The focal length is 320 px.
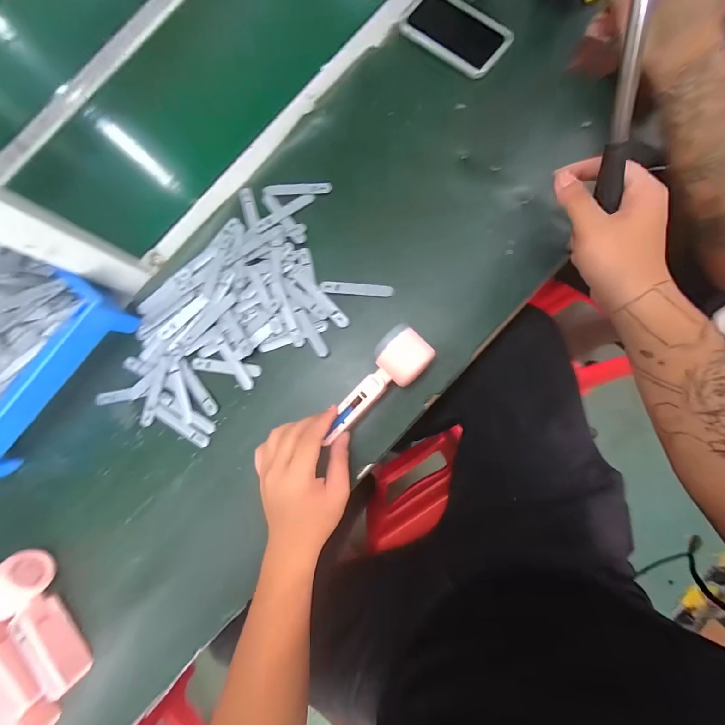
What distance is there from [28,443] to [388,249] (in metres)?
0.579

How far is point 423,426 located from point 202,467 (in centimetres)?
32.4

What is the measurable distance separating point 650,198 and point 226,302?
46.1 centimetres

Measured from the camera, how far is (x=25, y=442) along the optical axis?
17.88 inches

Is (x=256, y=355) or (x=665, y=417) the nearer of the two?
(x=665, y=417)

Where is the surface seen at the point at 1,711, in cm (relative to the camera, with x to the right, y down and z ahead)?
(-42.1, 40.8, 37.2)

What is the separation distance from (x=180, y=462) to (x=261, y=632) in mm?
225

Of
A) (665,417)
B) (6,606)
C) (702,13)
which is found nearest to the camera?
(665,417)

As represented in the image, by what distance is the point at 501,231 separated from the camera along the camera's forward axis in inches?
16.10

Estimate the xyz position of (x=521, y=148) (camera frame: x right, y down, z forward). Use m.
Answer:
(0.207, -0.279, 0.415)

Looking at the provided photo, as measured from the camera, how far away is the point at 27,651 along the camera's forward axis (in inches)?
14.73

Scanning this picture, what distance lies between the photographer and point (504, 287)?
15.87 inches

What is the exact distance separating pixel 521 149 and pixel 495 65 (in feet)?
0.434

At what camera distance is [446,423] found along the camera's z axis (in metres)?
0.505

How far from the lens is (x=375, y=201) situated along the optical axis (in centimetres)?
43.1

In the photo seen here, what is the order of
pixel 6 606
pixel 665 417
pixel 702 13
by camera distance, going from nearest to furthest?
pixel 665 417 → pixel 702 13 → pixel 6 606

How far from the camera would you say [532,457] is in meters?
0.445

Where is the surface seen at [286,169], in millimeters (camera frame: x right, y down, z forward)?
(-107, -272, 450)

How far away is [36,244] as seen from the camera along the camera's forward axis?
0.341m

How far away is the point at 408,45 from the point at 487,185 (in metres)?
0.234

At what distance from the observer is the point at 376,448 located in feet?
1.275

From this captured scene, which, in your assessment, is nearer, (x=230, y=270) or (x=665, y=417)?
(x=665, y=417)

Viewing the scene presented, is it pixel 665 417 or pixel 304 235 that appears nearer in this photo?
pixel 665 417
